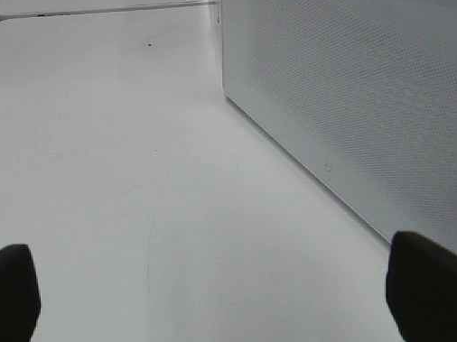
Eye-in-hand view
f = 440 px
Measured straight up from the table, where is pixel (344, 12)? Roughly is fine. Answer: 18 cm
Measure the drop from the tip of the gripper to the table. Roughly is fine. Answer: 24 cm
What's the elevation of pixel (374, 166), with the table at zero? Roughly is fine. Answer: 7 cm
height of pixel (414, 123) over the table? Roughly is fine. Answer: 13 cm
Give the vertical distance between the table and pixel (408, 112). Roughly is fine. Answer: 14 cm
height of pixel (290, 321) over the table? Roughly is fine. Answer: 0 cm
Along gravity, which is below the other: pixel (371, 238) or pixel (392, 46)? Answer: pixel (371, 238)
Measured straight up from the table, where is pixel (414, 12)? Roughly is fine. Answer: 20 cm
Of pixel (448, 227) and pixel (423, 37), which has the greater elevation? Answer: pixel (423, 37)
